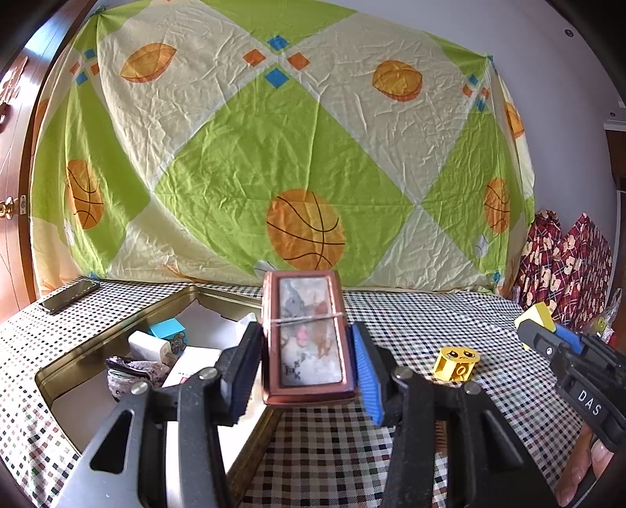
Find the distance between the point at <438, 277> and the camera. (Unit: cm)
52 cm

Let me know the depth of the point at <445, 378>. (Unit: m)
0.24 m

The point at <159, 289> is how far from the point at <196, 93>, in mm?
403 mm

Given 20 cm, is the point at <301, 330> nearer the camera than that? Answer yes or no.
yes

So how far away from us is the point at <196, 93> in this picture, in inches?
13 in

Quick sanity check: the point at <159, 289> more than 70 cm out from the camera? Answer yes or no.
no

